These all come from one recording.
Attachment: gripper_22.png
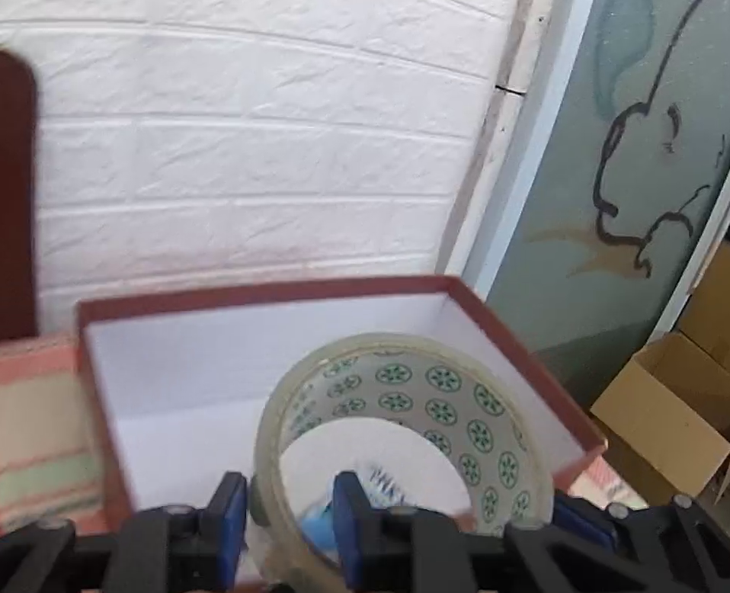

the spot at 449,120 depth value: 620 mm.
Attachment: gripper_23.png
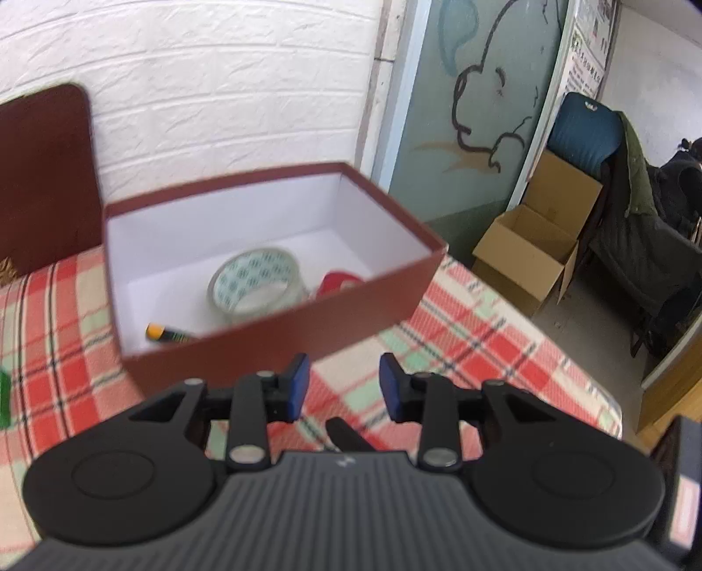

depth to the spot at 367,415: 271 mm.
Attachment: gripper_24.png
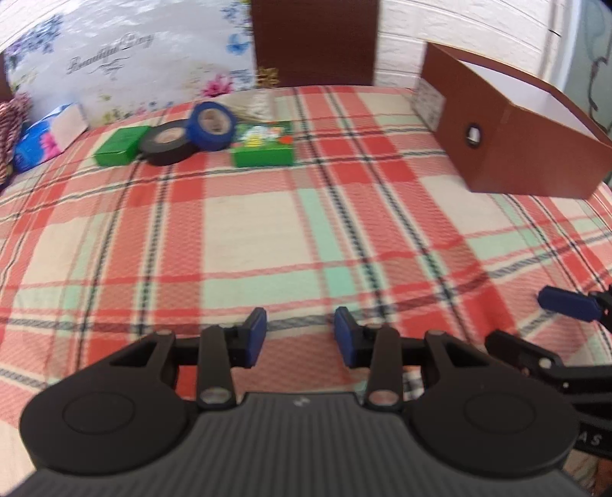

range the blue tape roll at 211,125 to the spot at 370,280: 230 mm.
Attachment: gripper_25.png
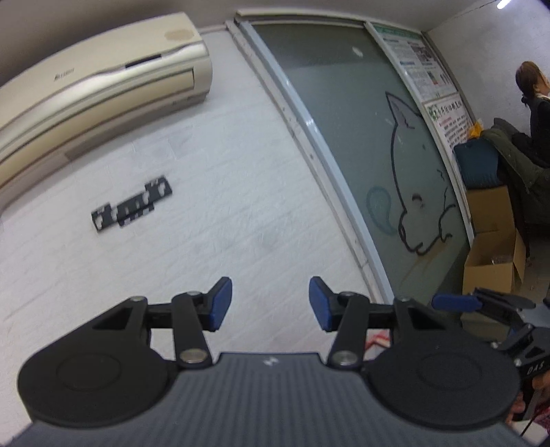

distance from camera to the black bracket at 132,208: 635 mm.
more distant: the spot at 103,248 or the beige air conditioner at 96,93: The spot at 103,248.
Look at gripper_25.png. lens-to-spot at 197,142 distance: 734 mm.
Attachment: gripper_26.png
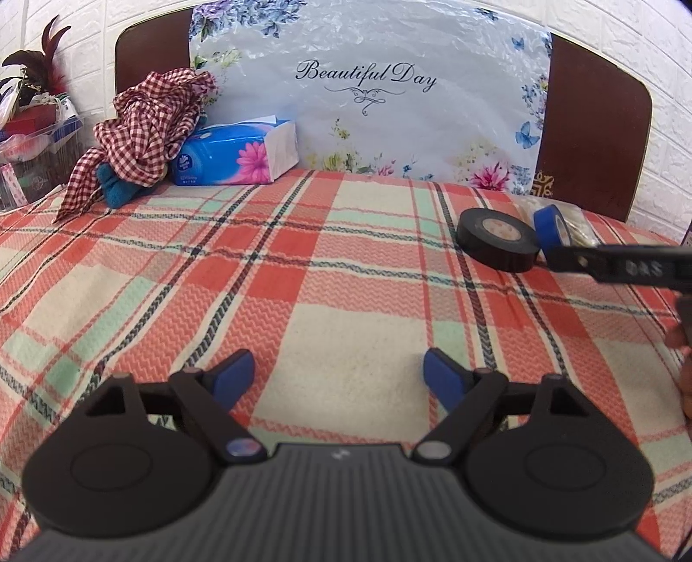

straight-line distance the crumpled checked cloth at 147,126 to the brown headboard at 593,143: 567 mm.
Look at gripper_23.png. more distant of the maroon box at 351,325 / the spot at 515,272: The spot at 515,272.
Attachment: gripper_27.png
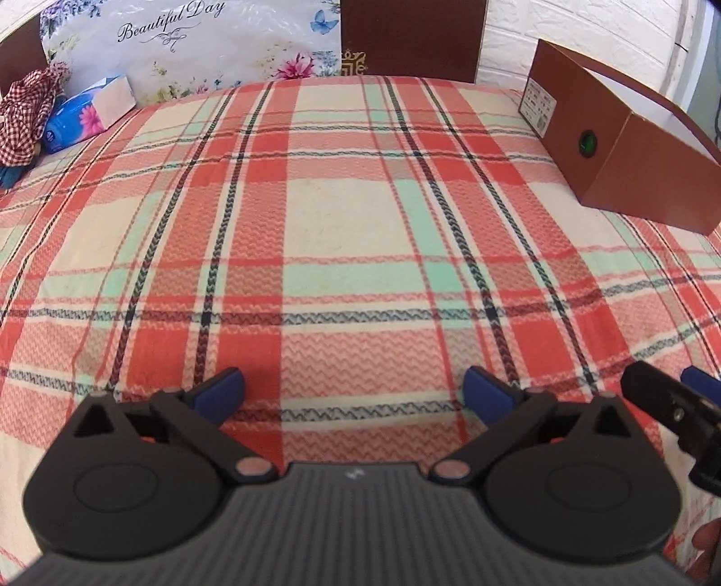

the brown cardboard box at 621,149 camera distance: 190 mm.
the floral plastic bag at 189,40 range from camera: 334 mm.
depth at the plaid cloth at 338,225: 214 mm.
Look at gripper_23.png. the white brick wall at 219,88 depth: 392 mm.
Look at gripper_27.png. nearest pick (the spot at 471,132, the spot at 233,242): The spot at 233,242.
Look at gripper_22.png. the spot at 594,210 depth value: 884 mm.
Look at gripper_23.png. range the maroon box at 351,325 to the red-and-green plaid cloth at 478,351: 156 mm.
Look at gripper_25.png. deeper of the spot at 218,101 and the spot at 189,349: The spot at 218,101.
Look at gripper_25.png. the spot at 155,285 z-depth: 637 mm.
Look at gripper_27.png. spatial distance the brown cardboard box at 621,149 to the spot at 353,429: 287 mm.
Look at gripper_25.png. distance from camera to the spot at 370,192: 959 mm.
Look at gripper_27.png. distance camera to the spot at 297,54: 383 mm.
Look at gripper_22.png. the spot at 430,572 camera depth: 77 mm.
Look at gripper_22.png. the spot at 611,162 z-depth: 839 mm.
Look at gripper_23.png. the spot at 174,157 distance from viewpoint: 415 mm.
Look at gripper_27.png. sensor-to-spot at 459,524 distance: 44 mm.
